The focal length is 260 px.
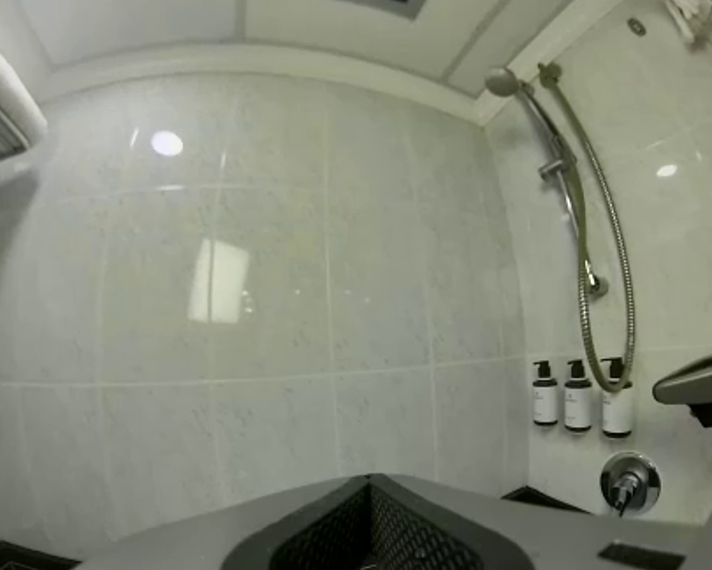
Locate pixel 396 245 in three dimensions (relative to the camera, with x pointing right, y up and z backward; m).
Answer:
(0.093, 0.093, -0.624)

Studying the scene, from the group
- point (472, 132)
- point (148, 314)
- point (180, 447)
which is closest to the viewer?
point (180, 447)

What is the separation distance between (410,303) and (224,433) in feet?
1.543

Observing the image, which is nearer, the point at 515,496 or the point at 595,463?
the point at 595,463

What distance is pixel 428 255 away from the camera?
2.110 feet

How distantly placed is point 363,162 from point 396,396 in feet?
1.853

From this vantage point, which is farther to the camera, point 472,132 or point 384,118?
point 472,132

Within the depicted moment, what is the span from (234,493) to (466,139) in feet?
3.755

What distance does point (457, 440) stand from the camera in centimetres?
53.9

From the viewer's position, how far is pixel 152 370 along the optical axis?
0.408m

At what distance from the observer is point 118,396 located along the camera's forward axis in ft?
1.226

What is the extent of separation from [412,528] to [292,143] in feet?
2.360

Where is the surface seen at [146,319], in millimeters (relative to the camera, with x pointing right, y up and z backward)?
(-395, -49, -430)

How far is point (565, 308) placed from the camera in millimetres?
568

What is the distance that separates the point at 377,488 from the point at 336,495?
0.054ft

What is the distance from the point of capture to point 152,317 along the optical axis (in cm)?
43.4

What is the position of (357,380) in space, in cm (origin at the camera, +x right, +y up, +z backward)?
(0.3, -19.3, -51.2)

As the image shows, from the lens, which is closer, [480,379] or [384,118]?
[480,379]

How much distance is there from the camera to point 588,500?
14.94 inches

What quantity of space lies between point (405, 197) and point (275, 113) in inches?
15.46

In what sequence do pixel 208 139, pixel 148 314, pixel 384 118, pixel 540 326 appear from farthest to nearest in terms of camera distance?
pixel 384 118 → pixel 540 326 → pixel 208 139 → pixel 148 314

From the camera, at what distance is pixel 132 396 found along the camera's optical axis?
0.383 m

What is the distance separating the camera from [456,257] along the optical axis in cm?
67.0
